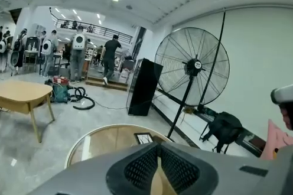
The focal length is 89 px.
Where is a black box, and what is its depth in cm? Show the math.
Location: (144, 87)
Edges: (133, 85), (154, 92)
Apparent size = sqrt((154 - 133)^2 + (92 - 85)^2) = 22 px
Physical size: about 46.0 cm
Distance = focal length * physical size / apparent size = 89 * 46.0 / 22 = 186.1 cm
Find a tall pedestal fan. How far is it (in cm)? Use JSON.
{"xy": [192, 66], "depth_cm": 87.1}
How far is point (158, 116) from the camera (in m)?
2.23
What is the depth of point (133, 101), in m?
1.74
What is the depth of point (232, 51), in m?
1.18
